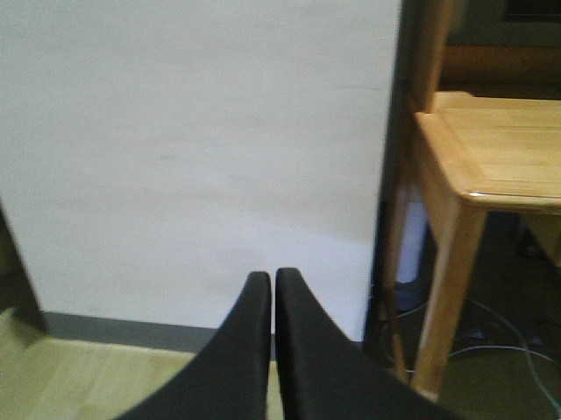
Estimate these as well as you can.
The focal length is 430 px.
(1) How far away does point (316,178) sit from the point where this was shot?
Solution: 35.3 in, roughly.
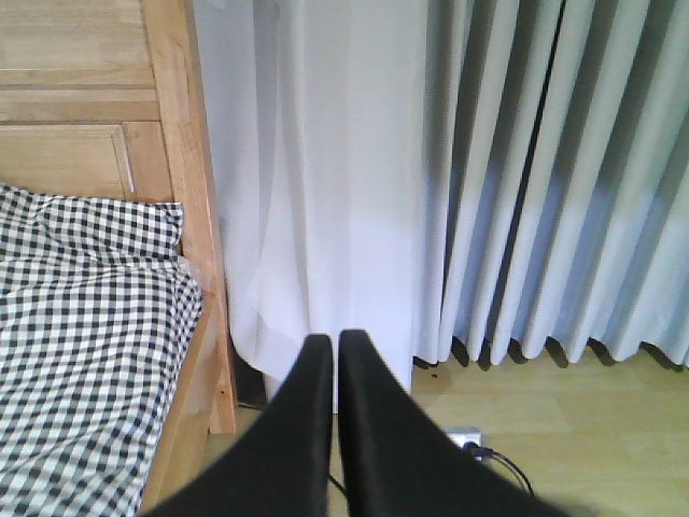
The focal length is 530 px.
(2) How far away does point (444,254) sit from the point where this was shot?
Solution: 49.5 in, roughly.
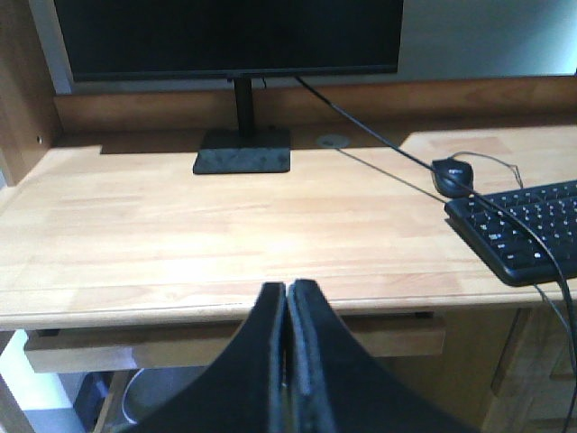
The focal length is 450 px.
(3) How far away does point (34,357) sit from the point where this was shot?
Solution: 22.2 in, roughly.
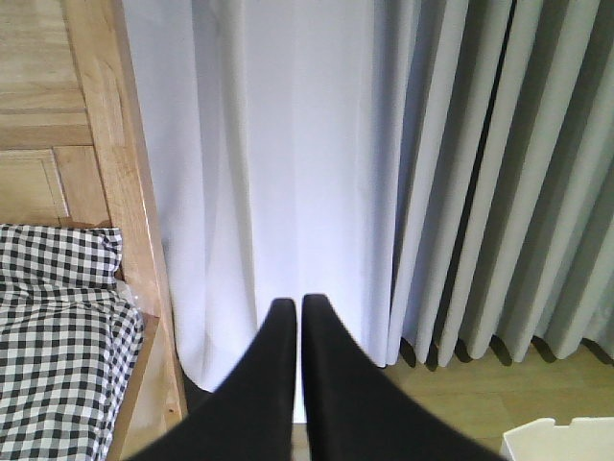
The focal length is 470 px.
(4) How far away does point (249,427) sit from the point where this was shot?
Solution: 2.6 in, roughly.
